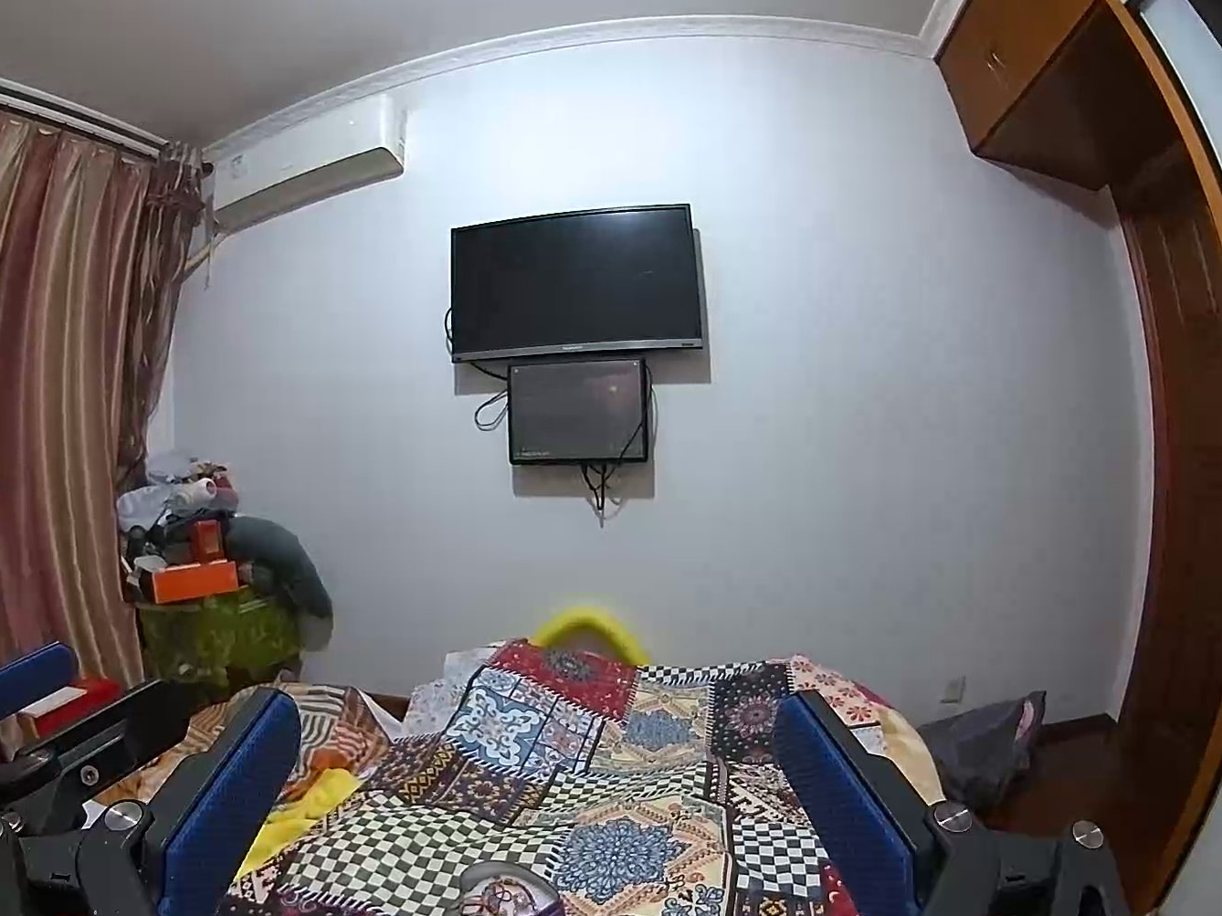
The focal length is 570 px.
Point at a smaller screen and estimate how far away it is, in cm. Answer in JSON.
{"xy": [578, 412], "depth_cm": 153.7}
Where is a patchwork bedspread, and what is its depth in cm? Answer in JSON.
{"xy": [613, 812], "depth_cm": 56.7}
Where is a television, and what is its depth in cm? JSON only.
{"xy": [576, 282], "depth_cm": 148.7}
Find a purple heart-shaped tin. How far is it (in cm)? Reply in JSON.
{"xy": [505, 912], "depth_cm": 40.0}
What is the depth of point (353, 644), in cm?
192.1
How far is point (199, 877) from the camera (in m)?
0.067
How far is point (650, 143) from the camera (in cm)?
142.4
